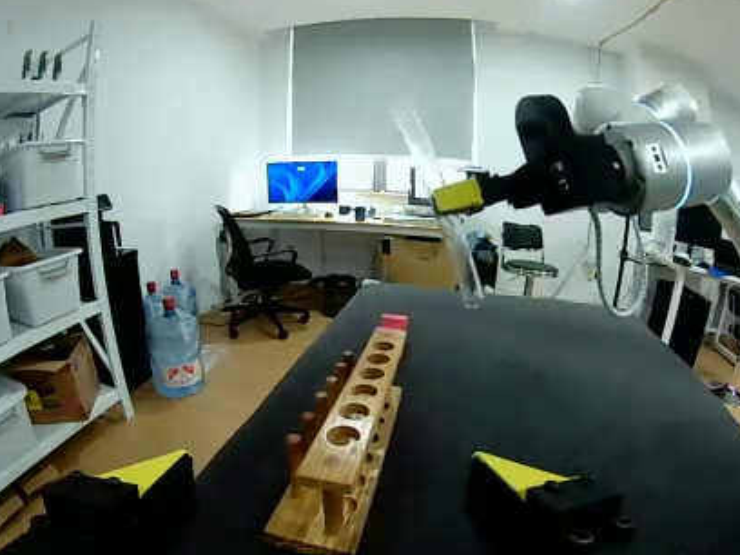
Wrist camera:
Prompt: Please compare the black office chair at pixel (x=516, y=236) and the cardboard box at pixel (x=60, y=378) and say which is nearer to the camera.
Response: the cardboard box

